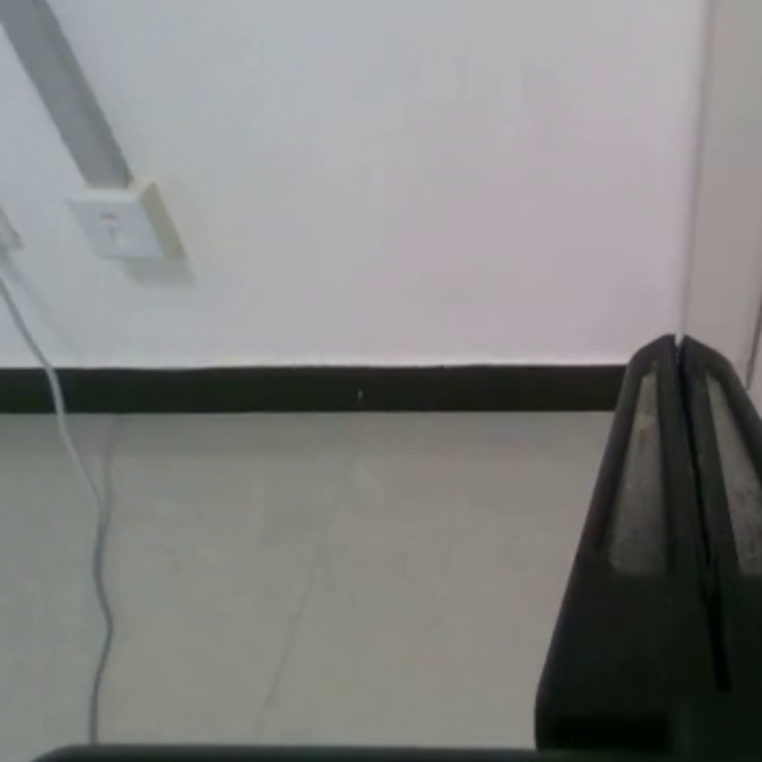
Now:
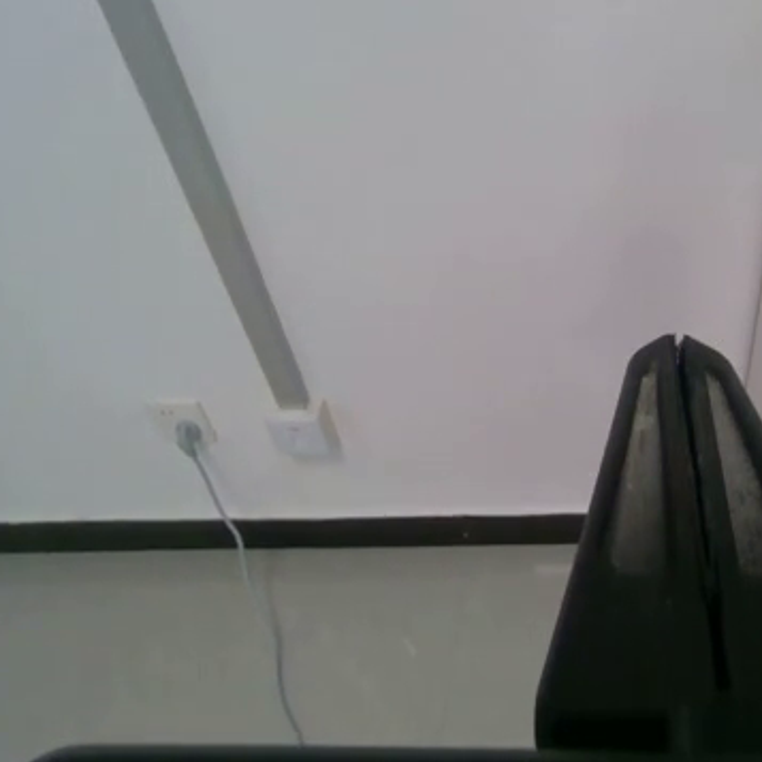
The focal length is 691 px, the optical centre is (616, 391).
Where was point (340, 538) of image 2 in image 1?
[197, 399]
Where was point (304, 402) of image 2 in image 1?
[123, 179]
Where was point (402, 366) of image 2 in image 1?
[242, 123]
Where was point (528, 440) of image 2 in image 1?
[420, 250]
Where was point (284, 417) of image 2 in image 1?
[94, 196]
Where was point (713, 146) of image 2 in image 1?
out of view
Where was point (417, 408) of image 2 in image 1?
[270, 194]
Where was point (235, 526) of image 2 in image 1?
[58, 377]
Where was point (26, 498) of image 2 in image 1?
out of view
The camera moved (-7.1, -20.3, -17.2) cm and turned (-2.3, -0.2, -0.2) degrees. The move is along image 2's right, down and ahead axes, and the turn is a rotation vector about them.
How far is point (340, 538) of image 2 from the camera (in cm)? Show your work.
In image 1: (197, 399)
Lens distortion: small
With the camera's turn undone = (197, 399) rotated by (2.3, 0.2, 0.2) degrees = (200, 370)
Parallax in y = 370 - 538 = -168 px
Pixels from centre = 370 - 391 = -21 px
Depth = (focal length · move down - pixels from centre · move ahead) / parallax = (691 · (-20.3) - (-21) · (-17.2)) / (-168) = (-14027.3 - 361.2) / (-168) = -14388.5 / (-168) = 85.6 cm
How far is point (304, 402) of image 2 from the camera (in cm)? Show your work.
In image 1: (123, 179)
Lens distortion: small
With the camera's turn undone = (123, 179) rotated by (2.3, 0.2, 0.2) degrees = (121, 147)
Parallax in y = 147 - 402 = -255 px
Pixels from centre = 147 - 391 = -244 px
Depth = (focal length · move down - pixels from centre · move ahead) / parallax = (691 · (-20.3) - (-244) · (-17.2)) / (-255) = (-14027.3 - 4196.8) / (-255) = -18224.1 / (-255) = 71.5 cm
